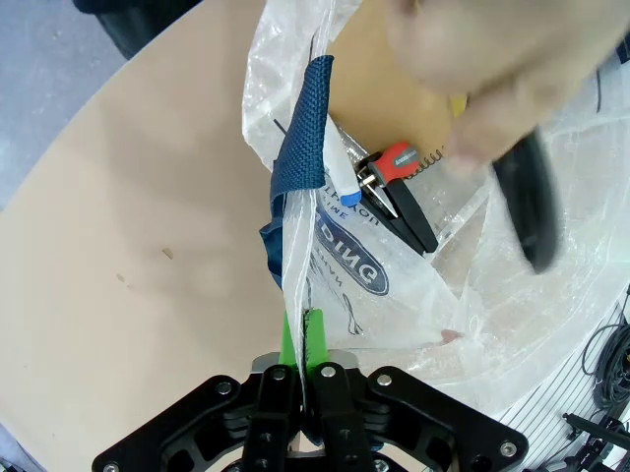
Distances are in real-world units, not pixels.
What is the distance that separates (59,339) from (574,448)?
0.879m

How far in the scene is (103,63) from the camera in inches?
39.72

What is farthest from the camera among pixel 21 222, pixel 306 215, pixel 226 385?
pixel 21 222

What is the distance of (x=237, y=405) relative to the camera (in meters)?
0.098

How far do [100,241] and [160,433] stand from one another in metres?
0.313

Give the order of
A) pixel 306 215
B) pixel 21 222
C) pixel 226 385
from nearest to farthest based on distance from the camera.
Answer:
pixel 226 385, pixel 306 215, pixel 21 222

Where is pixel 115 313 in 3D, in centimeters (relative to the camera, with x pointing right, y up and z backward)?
(-21.9, -6.4, -32.8)

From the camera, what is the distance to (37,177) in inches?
11.87

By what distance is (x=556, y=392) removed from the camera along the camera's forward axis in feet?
1.584

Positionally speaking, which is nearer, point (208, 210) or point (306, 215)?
point (306, 215)

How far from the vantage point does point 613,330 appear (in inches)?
18.65

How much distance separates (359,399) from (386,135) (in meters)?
0.161

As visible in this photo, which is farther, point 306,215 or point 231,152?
point 231,152

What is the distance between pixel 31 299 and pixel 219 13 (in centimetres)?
39.3

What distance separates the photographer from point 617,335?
0.471m

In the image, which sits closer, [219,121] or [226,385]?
[226,385]

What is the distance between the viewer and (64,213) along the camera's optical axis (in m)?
0.312

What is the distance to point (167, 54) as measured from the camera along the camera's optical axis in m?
0.324

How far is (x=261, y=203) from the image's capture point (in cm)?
35.1

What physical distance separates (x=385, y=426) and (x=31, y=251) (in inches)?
16.00

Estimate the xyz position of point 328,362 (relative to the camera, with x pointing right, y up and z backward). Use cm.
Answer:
(0.2, -3.7, -11.6)

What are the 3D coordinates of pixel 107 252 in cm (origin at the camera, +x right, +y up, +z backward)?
(-22.5, 0.0, -32.4)

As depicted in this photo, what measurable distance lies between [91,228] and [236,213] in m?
0.161
